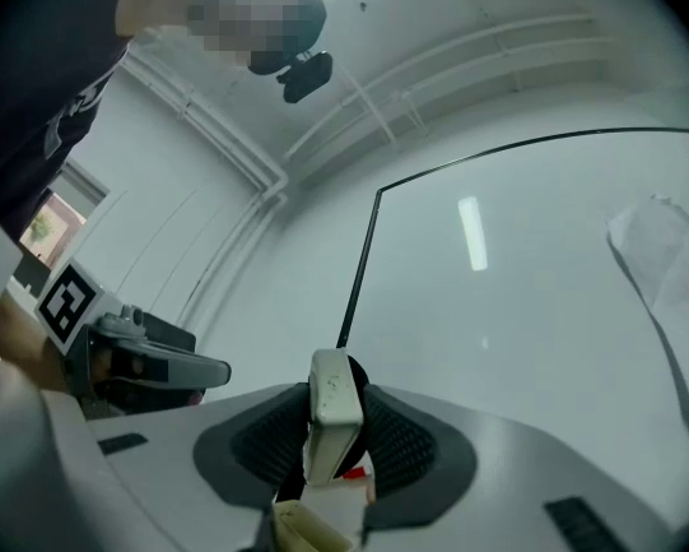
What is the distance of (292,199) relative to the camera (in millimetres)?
2446

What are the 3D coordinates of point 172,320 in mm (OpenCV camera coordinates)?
(-1368, 335, 1185)

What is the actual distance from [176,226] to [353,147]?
6.694ft

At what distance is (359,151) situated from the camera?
82.80 inches

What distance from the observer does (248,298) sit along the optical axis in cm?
170.4

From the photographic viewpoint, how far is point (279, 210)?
88.82 inches

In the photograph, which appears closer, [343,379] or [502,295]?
[343,379]

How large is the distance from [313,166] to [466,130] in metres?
1.671

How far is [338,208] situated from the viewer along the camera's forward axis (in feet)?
5.216

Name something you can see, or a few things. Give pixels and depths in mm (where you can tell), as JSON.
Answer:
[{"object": "white eraser", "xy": [334, 406], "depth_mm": 82}, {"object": "cream whiteboard box", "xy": [302, 543]}]

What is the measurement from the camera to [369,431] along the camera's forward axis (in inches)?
3.07

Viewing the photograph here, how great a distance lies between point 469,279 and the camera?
0.254m

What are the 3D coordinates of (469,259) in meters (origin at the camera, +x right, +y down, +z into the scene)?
(0.192, -0.028, 0.271)

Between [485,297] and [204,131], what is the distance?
8.335 feet

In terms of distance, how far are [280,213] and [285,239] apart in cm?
48.3

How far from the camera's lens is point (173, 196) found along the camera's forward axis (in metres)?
1.340

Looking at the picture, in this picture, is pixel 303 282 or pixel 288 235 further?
pixel 288 235

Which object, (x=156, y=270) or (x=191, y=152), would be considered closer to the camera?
(x=156, y=270)
